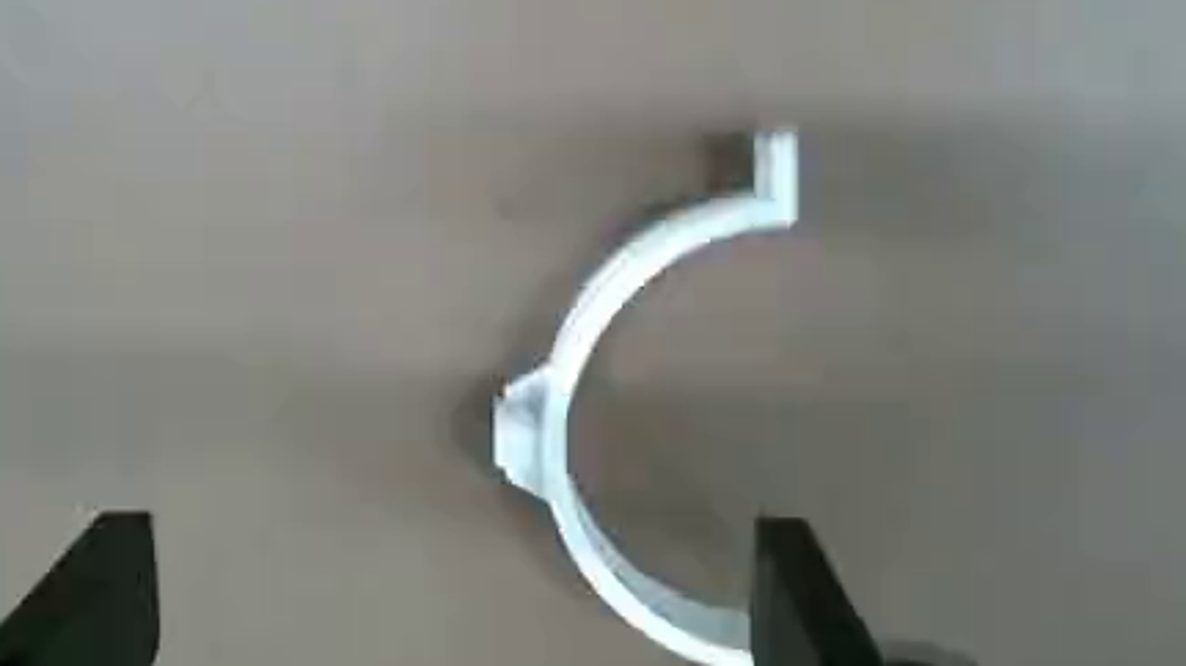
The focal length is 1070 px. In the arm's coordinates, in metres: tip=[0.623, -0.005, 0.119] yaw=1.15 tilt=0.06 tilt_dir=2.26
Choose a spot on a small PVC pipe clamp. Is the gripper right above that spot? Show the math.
Small PVC pipe clamp: at (532, 408)
Spot straight below the gripper: (480, 357)
Gap right in the picture ≈ 0.013 m
Gap up in the picture ≈ -0.012 m
Picture right, in the arm's axes = (cos(yaw), sin(yaw)) = (cos(1.15), sin(1.15)) = (0.408, 0.913)
Picture up, in the arm's axes = (-sin(yaw), cos(yaw)) = (-0.913, 0.408)
Move = gap right * picture right + gap up * picture up = 0.013 * (0.408, 0.913) + (-0.012) * (-0.913, 0.408) = (0.016, 0.007) m
Target = tip + move = (0.623, -0.005) + (0.016, 0.007) = (0.639, 0.002) m
Distance to move = sqrt(0.016^2 + 0.007^2) = 0.017 m
Lined up (within 0.02 m)? 0.017 < 0.02, so yes
